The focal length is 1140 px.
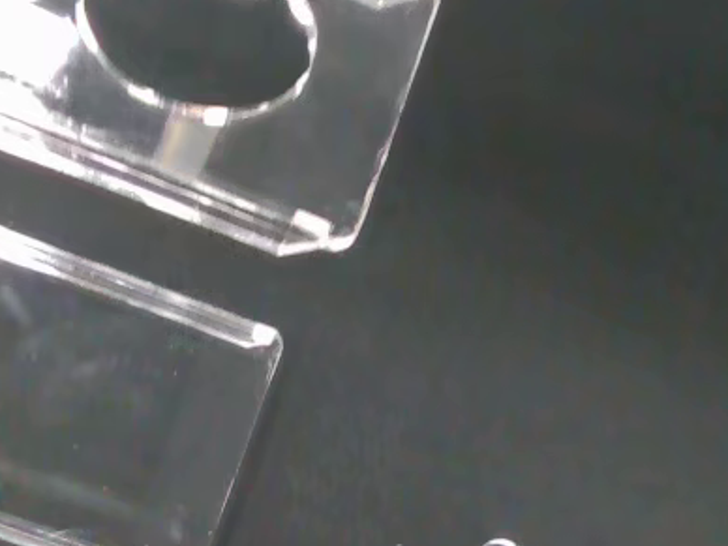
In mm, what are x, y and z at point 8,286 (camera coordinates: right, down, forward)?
(-119, 4, 391)

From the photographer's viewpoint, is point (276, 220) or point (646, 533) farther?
point (646, 533)

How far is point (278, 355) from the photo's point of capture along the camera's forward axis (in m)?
0.403

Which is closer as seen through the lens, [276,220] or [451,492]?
[276,220]

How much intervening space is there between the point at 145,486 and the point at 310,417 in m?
0.061

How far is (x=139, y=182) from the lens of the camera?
0.693ft

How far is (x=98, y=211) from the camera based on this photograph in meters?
0.417

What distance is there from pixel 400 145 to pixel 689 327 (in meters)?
0.139

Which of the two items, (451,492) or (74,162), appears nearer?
(74,162)

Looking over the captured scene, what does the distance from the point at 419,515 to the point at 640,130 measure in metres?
0.219

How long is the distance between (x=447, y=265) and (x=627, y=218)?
0.296 feet

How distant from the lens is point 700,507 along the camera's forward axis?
42.1 cm

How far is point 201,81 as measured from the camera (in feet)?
0.726

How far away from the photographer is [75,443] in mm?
370

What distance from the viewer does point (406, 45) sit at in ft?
0.781

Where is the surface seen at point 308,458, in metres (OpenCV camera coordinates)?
(-0.019, 0.063, 0.390)

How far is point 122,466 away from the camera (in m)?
0.370
